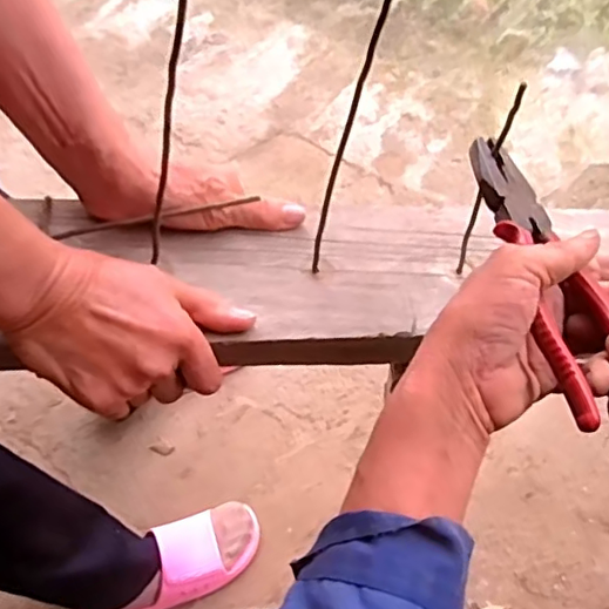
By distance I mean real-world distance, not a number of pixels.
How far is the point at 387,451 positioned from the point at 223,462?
0.676 meters

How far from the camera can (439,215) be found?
53.1cm

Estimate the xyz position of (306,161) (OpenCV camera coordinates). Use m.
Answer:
(0.014, -0.235, 1.214)

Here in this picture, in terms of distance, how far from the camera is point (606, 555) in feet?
2.458

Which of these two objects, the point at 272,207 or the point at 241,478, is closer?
the point at 272,207

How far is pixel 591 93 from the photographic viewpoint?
1182mm

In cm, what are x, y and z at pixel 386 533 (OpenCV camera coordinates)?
(3.8, 10.7, 29.0)

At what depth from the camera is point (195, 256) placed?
0.475 m

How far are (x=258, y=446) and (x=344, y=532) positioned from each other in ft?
2.179

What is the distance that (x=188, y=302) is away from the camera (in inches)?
16.95

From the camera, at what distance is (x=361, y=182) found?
3.857 ft

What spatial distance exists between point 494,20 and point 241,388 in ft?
2.872

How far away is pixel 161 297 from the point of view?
0.422 m

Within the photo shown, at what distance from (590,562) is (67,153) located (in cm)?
71.8

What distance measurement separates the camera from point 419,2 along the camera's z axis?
4.606 feet

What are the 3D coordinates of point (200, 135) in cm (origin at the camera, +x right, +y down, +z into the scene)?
(-17.9, -29.3, 131.9)

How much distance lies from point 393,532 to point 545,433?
2.079 ft

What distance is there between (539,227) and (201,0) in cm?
131.0

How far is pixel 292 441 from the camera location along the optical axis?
3.090ft
